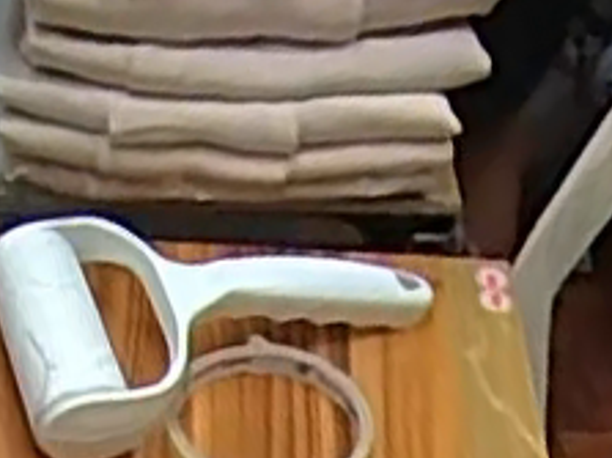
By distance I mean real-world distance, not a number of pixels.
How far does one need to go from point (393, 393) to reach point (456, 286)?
8.3 centimetres

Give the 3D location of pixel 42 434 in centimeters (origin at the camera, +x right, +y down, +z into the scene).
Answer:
(-10.4, 8.1, 59.7)

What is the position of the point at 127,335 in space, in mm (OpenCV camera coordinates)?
(-80, 48, 686)

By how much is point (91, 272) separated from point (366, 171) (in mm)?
136

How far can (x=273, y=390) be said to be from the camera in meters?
0.663

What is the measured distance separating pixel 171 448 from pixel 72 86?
0.173 metres

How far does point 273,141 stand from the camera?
2.311 feet

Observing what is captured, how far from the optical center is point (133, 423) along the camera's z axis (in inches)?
23.94

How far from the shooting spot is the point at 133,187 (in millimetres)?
717

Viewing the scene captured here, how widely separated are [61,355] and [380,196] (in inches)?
7.73

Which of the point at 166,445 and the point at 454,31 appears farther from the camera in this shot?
the point at 454,31

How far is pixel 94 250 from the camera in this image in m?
0.688

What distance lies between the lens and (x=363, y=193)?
733mm

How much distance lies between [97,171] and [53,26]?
7.6 centimetres

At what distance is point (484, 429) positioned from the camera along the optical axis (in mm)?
667

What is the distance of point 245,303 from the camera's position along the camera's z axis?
0.652 meters

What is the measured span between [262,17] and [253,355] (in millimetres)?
148

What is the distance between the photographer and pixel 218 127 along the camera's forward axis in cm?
69.5

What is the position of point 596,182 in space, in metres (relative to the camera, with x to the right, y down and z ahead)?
(0.193, -0.030, 1.065)
